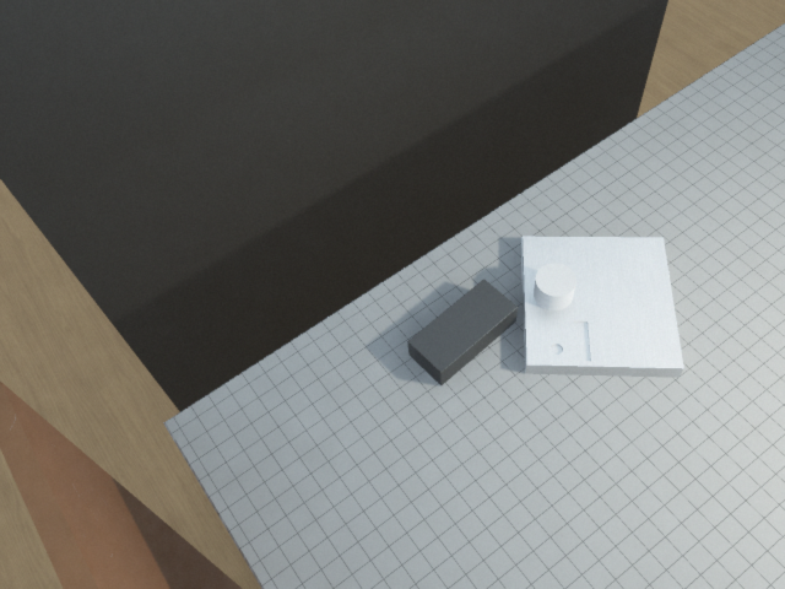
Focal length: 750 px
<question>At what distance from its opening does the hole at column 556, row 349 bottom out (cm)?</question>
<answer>0.4 cm</answer>
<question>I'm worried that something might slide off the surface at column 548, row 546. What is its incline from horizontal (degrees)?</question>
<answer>0 deg</answer>
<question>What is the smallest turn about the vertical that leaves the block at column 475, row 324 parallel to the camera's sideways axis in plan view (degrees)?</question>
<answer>42 deg</answer>
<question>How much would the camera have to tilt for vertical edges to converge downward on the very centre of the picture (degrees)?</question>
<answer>33 deg</answer>
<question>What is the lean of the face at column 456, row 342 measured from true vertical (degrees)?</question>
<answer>90 deg</answer>
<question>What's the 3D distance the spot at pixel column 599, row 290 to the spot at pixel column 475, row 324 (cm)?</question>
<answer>13.9 cm</answer>
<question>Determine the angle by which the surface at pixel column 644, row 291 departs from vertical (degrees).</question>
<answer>90 deg</answer>
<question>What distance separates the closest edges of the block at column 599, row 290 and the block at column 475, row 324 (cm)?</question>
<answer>0.8 cm</answer>
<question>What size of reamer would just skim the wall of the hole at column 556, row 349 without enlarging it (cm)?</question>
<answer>1.3 cm</answer>
